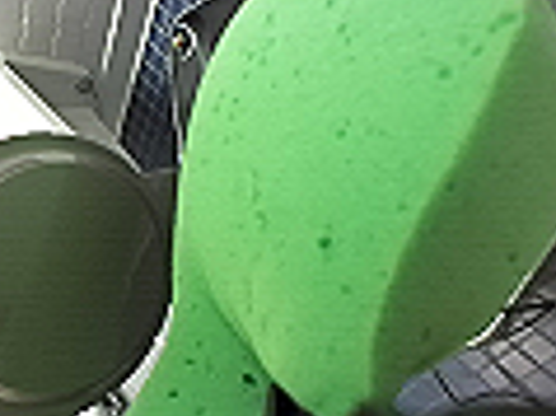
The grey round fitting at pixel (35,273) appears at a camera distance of 15.6 cm.
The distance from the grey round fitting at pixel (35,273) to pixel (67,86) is 112.4 cm.
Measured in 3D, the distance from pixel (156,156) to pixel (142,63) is 28.3 cm.
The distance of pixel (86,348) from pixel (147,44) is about 117.1 cm.
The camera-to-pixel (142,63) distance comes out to 120.3 cm.
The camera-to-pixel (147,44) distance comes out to 117.3 cm.
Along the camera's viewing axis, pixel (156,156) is 127.5 cm out.
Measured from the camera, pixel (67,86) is 109.8 cm away.
